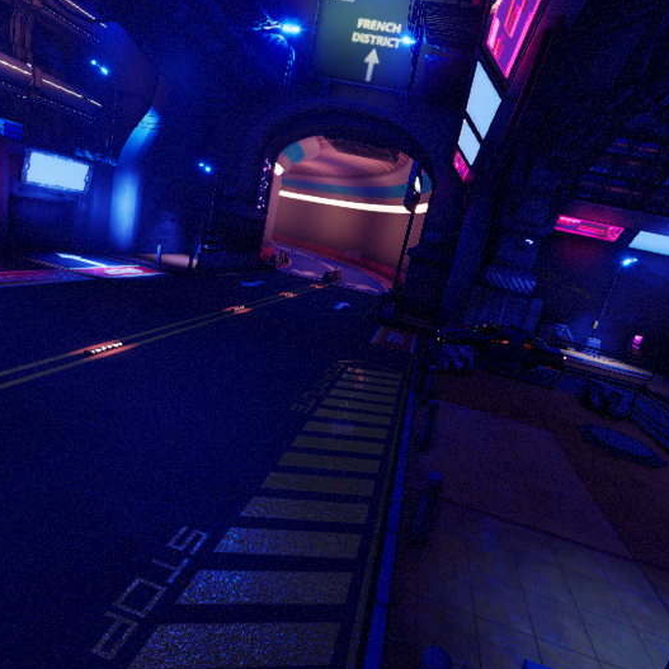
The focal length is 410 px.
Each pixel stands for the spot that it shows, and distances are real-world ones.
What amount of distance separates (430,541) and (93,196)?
24756 millimetres

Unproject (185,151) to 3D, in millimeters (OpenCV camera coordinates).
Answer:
(-9627, -11912, 26611)

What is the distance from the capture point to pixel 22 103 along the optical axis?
932 inches

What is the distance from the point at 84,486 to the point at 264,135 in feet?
92.8

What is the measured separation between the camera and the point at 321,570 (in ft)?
17.3

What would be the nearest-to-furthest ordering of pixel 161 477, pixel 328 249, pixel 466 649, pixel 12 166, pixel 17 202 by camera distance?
pixel 466 649 → pixel 161 477 → pixel 12 166 → pixel 17 202 → pixel 328 249

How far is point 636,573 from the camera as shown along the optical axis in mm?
6152

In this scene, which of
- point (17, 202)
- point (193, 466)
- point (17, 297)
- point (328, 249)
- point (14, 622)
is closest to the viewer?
point (14, 622)

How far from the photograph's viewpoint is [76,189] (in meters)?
21.5

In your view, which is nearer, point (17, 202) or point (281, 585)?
point (281, 585)

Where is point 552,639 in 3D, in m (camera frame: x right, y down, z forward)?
(2.57, 3.58, 4.74)

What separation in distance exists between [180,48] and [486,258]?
20.1 metres

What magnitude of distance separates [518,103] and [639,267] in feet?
71.3

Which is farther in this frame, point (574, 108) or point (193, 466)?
point (574, 108)

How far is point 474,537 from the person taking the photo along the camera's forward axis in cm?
619

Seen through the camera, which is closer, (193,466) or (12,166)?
(193,466)

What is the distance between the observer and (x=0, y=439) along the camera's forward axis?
21.3 feet

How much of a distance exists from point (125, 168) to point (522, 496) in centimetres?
2458

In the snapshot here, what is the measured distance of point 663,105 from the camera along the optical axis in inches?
611

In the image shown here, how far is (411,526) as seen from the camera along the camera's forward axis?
6.16m

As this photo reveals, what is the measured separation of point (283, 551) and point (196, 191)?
28194mm

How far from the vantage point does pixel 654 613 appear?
5.43 m

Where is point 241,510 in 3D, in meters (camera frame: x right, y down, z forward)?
(-1.35, 2.58, 6.04)
